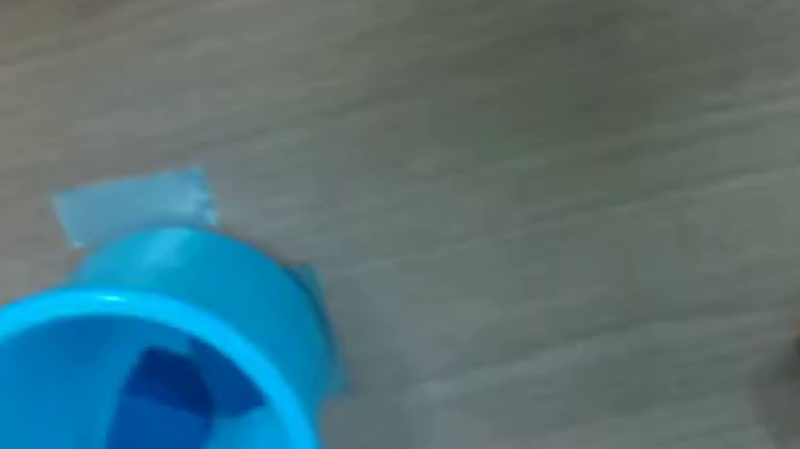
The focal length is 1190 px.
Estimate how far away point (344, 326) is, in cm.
35.9
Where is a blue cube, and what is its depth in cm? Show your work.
Pixel: (161, 422)
Opposite edges: (120, 402), (209, 433)
Size in the image = √((209 - 120)² + (433 - 402)²) = 94 px
Actual size ≈ 2.6 cm
Distance from the camera = focal length × actual size / size in the image = 1190 × 2.6 / 94 = 32.9 cm
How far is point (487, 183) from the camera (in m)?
0.346
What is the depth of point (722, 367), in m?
0.362
